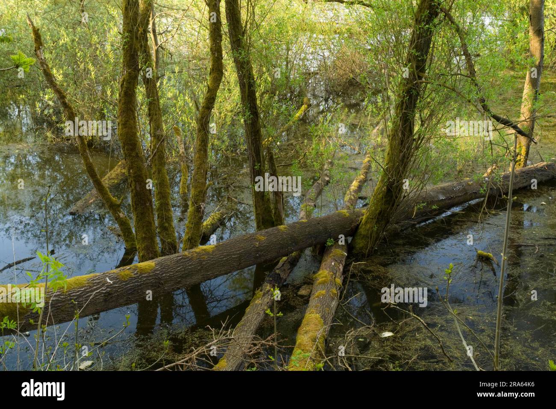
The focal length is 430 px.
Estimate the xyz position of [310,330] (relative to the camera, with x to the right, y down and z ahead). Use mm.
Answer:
(316, 1211, 4176)

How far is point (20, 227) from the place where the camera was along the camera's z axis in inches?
267

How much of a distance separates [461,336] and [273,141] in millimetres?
4965

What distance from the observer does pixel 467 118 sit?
17.6 ft

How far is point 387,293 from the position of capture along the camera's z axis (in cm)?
535

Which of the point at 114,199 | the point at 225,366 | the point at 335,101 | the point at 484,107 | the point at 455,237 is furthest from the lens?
the point at 335,101

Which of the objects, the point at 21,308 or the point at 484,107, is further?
the point at 484,107

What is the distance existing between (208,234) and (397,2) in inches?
168

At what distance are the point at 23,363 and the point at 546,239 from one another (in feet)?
23.2

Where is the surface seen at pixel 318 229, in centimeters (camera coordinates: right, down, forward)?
(57, 34, 606)

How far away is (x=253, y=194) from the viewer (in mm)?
6211

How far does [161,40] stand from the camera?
23.4 feet

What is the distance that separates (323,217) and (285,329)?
207 centimetres

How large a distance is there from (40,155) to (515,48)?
1006 centimetres

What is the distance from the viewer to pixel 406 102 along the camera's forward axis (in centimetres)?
528

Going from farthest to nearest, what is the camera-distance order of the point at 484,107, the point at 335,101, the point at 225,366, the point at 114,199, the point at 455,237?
the point at 335,101
the point at 455,237
the point at 114,199
the point at 484,107
the point at 225,366

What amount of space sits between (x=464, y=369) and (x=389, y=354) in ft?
2.18

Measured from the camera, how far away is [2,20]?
11.4m

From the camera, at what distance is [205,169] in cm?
572

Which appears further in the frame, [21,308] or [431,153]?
[431,153]

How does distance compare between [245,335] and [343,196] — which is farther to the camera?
[343,196]

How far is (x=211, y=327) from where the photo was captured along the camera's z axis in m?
4.92

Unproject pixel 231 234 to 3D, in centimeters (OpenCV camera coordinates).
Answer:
(-77, 49, 707)
